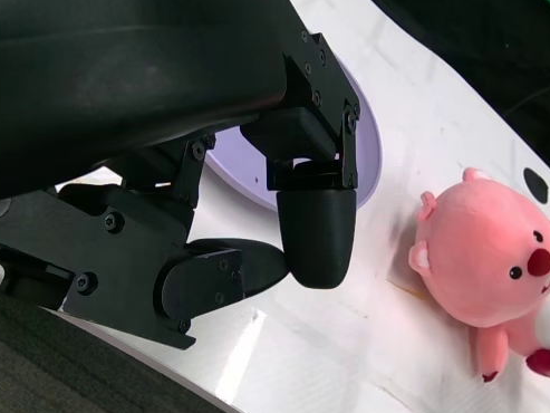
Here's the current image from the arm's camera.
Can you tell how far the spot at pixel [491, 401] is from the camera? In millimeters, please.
382 mm

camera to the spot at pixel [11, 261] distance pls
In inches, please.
3 in

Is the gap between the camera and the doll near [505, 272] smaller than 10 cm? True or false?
false

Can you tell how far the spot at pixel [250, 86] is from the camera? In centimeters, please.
8 cm

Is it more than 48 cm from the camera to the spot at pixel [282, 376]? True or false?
false

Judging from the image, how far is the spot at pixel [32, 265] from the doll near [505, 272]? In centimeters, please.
32 cm

